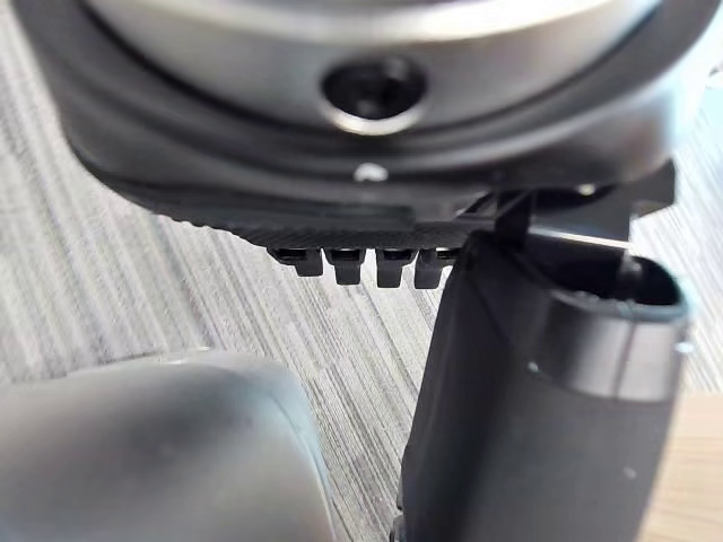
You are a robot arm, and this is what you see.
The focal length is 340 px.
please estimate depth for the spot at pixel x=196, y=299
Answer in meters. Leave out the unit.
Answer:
0.502
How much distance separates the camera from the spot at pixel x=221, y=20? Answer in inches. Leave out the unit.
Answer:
1.5
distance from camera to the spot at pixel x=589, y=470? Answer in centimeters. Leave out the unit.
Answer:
5.0
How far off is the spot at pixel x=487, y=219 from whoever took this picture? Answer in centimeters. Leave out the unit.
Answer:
6.1
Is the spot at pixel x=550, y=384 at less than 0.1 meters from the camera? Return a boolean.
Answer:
True
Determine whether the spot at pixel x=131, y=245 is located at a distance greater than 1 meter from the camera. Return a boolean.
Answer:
False
